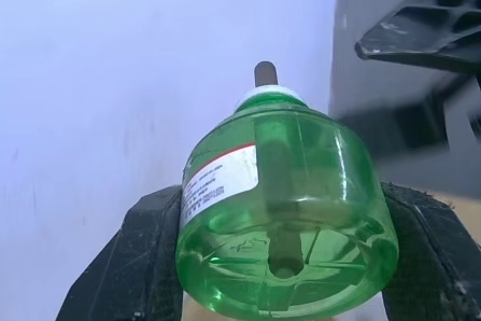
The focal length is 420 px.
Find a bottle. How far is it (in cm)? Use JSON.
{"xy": [276, 219], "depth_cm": 7.1}
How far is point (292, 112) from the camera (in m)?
0.09
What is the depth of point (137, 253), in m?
0.07
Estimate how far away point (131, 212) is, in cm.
8.0
